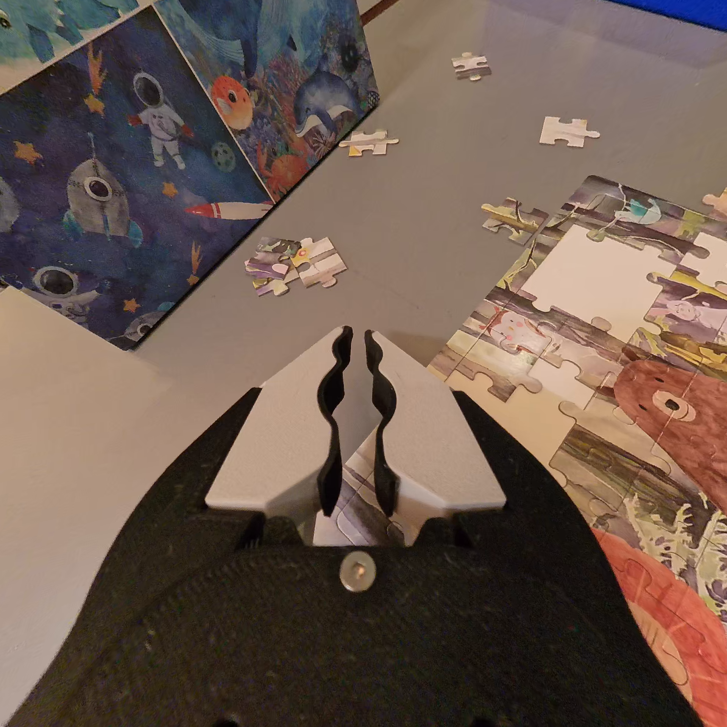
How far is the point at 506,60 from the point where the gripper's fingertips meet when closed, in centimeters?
33.6

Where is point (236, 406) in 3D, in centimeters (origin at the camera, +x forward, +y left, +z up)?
(9.0, 3.7, -1.3)

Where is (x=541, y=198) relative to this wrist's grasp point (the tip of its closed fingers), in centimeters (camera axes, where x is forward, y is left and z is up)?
(6.5, -12.7, 10.3)

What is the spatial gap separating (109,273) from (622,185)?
13.33 inches

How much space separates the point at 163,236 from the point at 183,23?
11.2 cm

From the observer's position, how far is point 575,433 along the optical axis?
0.500ft

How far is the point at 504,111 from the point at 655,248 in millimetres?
171

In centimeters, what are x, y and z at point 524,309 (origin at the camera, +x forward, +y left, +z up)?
(18.3, -9.7, 3.3)

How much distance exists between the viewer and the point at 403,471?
7.1 cm

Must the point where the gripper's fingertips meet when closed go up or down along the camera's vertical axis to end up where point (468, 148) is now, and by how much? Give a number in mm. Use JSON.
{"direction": "up", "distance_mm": 159}

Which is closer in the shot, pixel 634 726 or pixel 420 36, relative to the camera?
pixel 634 726

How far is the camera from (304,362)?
0.110m

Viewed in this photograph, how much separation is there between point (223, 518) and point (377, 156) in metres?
0.284

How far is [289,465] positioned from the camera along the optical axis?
72mm

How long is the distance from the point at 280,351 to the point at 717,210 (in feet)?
0.963

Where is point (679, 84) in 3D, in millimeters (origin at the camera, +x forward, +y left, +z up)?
(249, -258, 228)

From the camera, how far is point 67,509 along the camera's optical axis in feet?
0.537

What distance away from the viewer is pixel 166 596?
49mm

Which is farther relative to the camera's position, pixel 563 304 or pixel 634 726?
pixel 563 304

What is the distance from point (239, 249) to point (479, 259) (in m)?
0.172

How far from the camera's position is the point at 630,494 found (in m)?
0.139

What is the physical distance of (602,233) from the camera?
0.199 meters

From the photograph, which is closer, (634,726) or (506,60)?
(634,726)

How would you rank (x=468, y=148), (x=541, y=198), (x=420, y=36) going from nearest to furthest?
(x=541, y=198) → (x=468, y=148) → (x=420, y=36)

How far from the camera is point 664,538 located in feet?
0.431

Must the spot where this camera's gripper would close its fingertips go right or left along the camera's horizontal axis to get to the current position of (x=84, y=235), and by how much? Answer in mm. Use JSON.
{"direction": "left", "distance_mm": 150}

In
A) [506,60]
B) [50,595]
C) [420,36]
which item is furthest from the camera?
[420,36]
